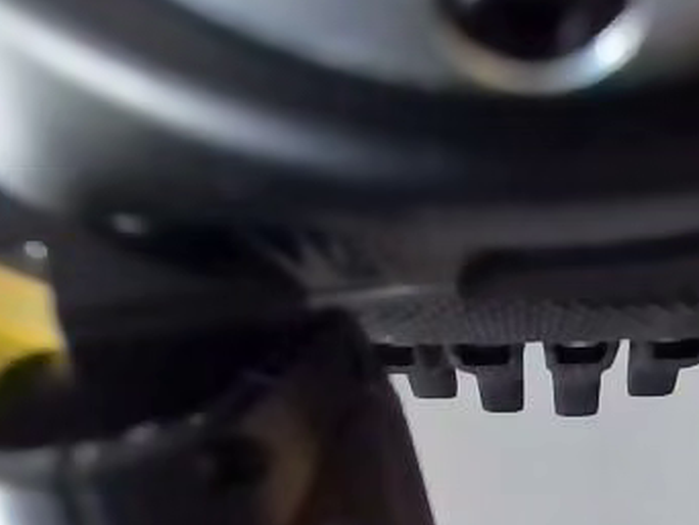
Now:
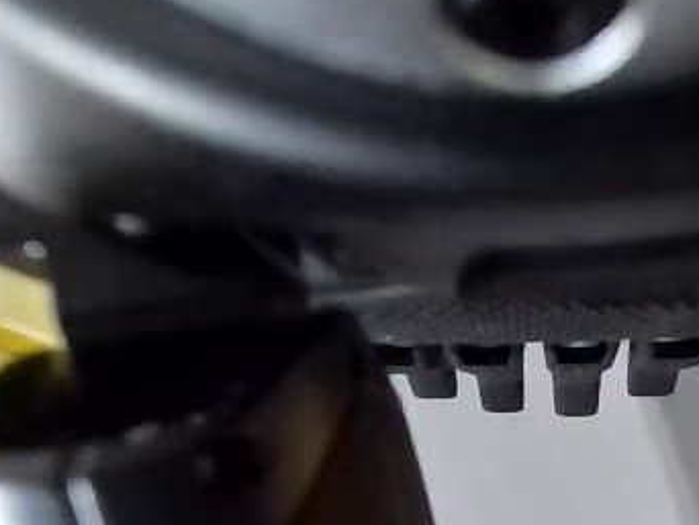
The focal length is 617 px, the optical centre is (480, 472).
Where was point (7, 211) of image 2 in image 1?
on the gripper
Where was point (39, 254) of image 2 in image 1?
on the gripper
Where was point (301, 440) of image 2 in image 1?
on the gripper
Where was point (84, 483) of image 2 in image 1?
on the gripper
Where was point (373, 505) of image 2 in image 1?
on the gripper
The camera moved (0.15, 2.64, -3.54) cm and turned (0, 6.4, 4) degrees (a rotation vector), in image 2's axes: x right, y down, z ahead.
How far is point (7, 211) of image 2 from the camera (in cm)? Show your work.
In image 1: it moves with the camera, so can't triangulate
Depth by eye ~ 5.5 cm
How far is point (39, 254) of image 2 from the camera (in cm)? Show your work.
In image 1: it moves with the camera, so can't triangulate
Depth by eye ~ 5.6 cm
